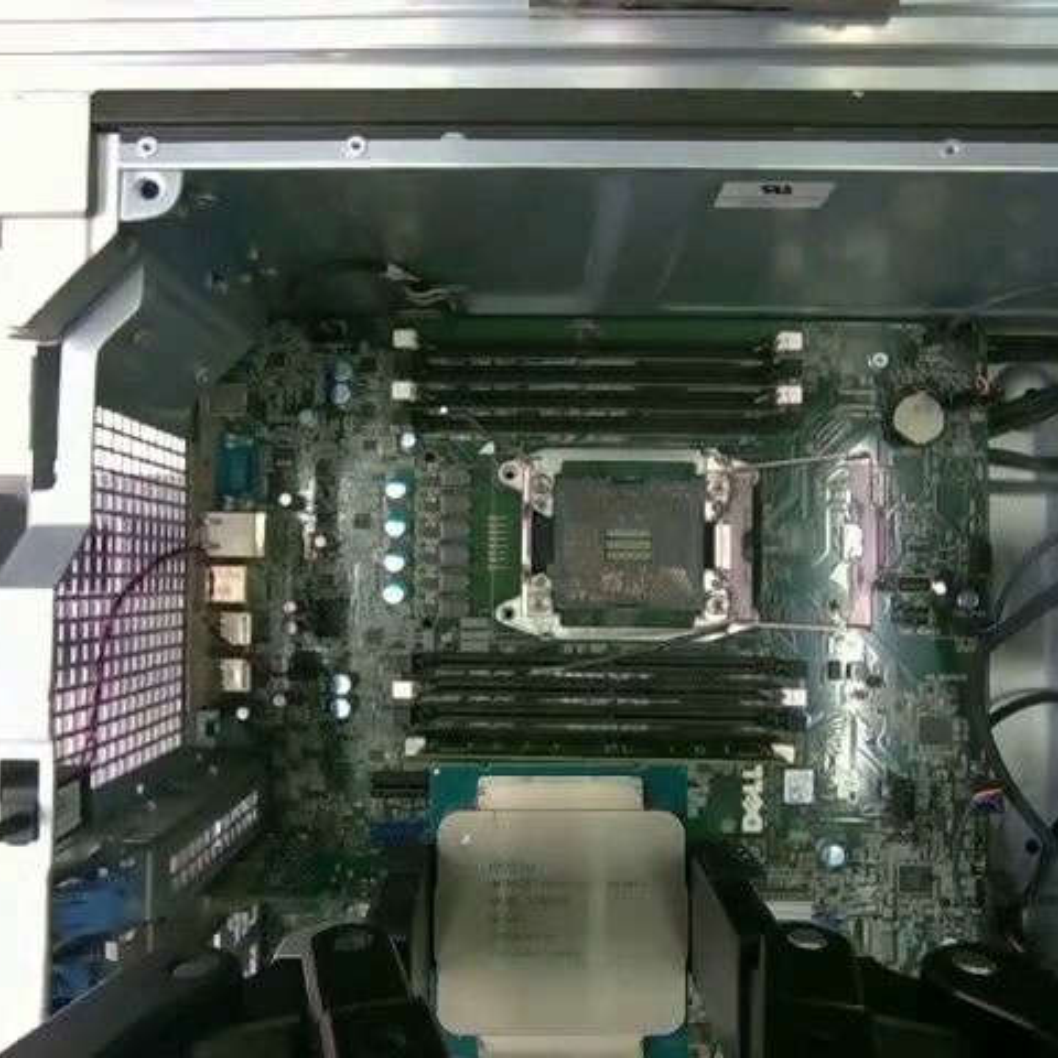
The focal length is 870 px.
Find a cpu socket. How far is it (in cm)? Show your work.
Pixel: (635, 534)
Endpoints: (523, 545), (750, 545)
Apparent size = 750 − 523 = 227 px
Actual size ≈ 8.9 cm
Depth = focal length × actual size / apparent size = 870 × 8.9 / 227 = 34.1 cm
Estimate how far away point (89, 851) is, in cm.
23.9
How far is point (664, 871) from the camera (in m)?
0.145
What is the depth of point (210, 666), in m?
0.333
